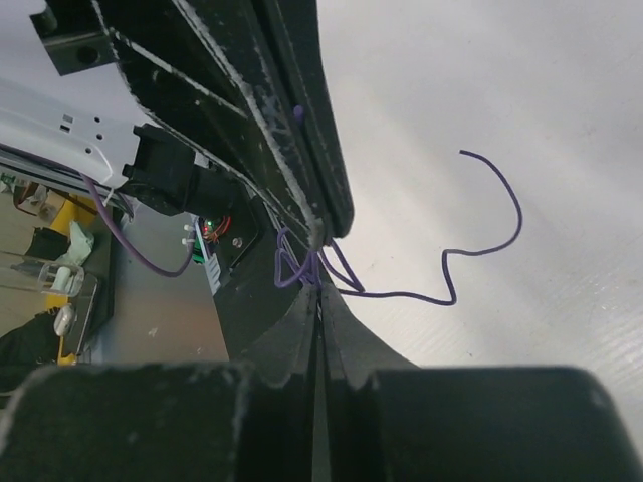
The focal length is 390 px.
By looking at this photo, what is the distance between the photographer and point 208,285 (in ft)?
1.743

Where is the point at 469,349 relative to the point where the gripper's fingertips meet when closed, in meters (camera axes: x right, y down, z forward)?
(0.105, 0.055, 0.126)

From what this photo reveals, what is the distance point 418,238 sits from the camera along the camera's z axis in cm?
32.7

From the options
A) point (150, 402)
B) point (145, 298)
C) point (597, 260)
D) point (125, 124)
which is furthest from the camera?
point (145, 298)

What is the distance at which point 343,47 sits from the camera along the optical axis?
1.531 ft

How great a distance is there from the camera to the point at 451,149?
1.074 feet

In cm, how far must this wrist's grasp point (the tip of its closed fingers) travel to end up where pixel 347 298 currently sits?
21.7

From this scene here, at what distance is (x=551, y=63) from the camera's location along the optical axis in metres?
0.287

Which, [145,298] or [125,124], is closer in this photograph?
[125,124]

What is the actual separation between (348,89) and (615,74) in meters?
0.254

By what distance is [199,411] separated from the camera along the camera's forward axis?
1.23 inches

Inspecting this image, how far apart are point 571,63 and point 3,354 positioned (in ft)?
10.756

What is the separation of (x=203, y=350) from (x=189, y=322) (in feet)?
0.195

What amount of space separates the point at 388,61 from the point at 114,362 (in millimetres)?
648

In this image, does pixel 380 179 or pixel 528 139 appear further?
pixel 380 179

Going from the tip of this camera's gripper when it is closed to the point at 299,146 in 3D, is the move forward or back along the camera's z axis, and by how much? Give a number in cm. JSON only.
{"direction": "back", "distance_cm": 5.6}

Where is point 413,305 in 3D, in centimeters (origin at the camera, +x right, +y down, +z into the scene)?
(7.3, 4.8, 31.4)

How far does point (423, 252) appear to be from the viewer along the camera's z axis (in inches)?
12.63

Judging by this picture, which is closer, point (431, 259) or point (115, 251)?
point (431, 259)

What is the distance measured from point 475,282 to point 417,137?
0.481 feet

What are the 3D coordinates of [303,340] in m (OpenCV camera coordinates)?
(-0.004, 0.022, 0.091)

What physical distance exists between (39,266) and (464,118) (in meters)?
0.969

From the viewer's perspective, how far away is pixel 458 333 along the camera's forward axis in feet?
0.931

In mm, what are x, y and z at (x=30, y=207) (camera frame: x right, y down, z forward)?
(-2191, -293, 2912)

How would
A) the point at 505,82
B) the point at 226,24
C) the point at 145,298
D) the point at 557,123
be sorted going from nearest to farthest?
1. the point at 226,24
2. the point at 557,123
3. the point at 505,82
4. the point at 145,298

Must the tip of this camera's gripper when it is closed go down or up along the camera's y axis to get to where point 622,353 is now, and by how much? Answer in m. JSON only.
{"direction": "down", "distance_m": 0.043}

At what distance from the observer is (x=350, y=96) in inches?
17.10
